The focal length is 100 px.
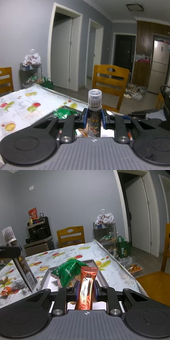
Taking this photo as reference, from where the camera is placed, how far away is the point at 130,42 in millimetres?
3405

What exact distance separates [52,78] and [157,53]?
3.607 m

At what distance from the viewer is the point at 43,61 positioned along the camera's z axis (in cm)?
164.8

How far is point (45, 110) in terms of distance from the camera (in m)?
0.434

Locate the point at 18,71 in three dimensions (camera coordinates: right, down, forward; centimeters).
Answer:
(-107.1, -22.0, 127.0)

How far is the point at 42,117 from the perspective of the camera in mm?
384

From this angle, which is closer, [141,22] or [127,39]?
[141,22]

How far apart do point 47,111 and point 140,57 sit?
3.638 meters

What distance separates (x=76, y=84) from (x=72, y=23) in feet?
5.481

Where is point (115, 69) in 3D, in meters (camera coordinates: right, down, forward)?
(0.341, -0.180, 1.066)

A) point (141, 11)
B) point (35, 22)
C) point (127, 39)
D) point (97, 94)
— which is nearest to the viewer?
point (97, 94)

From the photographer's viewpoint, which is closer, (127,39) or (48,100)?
(48,100)

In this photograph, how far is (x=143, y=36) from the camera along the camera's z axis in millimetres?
2789

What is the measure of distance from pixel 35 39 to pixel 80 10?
1.507m

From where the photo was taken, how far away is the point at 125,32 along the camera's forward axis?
336.4 cm

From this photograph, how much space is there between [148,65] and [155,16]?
76.71 inches

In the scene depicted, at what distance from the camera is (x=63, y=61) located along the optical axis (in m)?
2.608

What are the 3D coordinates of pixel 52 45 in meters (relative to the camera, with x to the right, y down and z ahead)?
(-0.983, -1.173, 2.631)

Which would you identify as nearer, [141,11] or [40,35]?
[40,35]

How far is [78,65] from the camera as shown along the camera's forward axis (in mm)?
2542

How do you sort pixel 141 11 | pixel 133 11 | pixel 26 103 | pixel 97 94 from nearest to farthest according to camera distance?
pixel 97 94
pixel 26 103
pixel 141 11
pixel 133 11

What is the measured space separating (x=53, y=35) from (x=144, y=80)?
3466mm

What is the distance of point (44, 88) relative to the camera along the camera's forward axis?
0.653 m
